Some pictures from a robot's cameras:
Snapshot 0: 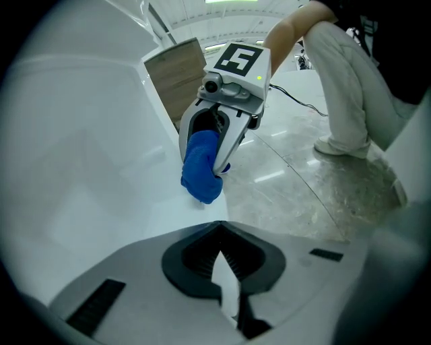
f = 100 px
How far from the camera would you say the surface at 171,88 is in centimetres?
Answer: 57.5 centimeters
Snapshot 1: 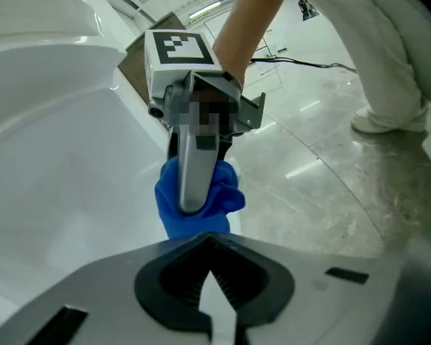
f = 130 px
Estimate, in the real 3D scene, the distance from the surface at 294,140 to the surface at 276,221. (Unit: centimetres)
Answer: 28.8 centimeters
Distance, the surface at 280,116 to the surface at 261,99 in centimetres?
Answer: 48.2 centimeters
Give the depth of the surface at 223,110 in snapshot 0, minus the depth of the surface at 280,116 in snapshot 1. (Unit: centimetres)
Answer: -42.1 centimeters
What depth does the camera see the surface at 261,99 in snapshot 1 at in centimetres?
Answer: 16.4 centimeters
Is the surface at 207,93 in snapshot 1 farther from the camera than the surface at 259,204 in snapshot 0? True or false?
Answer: False
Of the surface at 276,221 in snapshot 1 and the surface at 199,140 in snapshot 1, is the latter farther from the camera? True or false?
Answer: False
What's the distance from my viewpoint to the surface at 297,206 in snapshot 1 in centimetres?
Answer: 26.3 centimeters
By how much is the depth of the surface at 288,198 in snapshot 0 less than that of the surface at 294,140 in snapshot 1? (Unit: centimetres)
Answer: 16.1 centimeters
